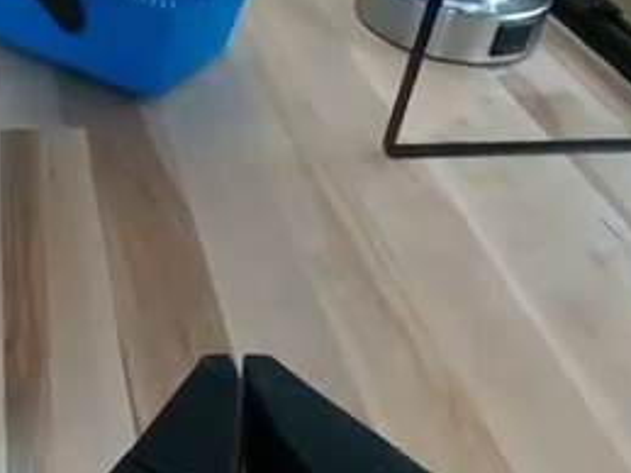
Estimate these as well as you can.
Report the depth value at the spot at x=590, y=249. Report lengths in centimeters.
Roughly 41.1 centimeters.
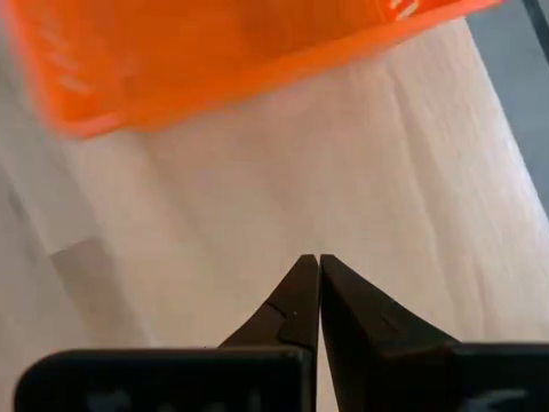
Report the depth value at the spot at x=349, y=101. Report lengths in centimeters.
Roughly 32.4 centimeters.
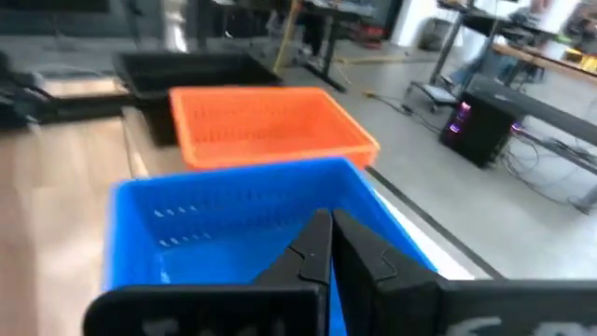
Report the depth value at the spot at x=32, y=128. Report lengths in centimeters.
Roughly 51.2 centimeters.
